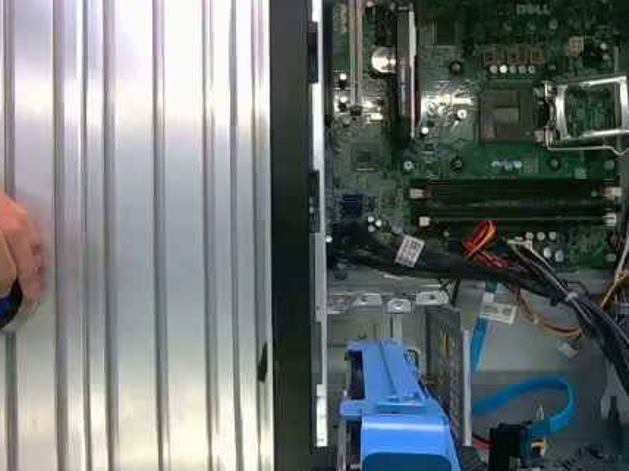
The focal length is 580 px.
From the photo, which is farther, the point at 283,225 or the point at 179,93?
the point at 179,93

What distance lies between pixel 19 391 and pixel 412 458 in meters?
0.446

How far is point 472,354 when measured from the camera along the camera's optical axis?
40.9 cm

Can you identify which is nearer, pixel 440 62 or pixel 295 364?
pixel 295 364

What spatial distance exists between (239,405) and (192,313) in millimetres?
83

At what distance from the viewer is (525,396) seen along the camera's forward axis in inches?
17.76

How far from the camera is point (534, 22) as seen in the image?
447 millimetres

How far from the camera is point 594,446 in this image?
443 mm

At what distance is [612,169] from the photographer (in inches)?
17.27

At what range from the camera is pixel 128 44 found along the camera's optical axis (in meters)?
0.479

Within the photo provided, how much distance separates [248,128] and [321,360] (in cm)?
24.0

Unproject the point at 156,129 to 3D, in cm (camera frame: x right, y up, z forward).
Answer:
(-12.6, 8.4, 47.8)

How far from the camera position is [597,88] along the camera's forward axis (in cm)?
44.2

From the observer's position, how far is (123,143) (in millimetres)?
477

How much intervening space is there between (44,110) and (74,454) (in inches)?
10.82

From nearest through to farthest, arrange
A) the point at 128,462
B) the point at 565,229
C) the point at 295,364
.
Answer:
the point at 295,364 → the point at 565,229 → the point at 128,462

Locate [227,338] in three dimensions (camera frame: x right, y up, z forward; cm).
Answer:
(-6.8, -8.2, 46.6)

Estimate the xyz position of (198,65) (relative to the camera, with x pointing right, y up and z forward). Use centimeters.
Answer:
(-9.2, 13.7, 47.8)

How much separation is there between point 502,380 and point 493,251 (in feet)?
0.393

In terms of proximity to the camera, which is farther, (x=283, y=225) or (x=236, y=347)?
(x=236, y=347)

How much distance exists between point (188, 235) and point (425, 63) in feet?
0.757

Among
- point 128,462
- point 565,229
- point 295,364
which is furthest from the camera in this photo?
point 128,462

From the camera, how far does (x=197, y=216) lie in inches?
18.59
